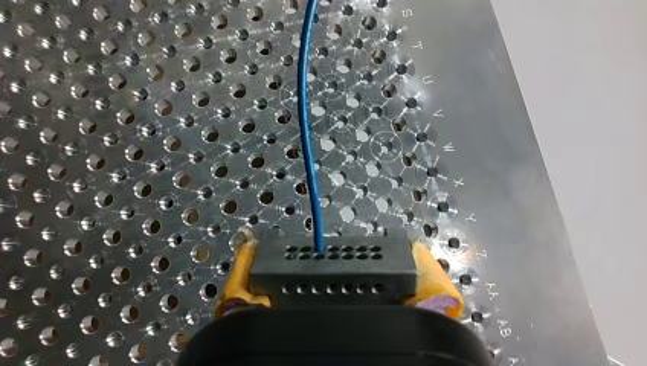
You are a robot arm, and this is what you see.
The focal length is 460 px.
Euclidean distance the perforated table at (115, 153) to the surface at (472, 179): 19 cm.
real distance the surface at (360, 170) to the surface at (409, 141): 3 cm.
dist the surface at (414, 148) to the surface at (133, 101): 15 cm.
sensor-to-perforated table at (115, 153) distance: 24 cm.
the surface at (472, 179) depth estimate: 25 cm.
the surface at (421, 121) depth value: 25 cm.
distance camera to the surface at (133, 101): 25 cm.
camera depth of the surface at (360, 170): 25 cm.
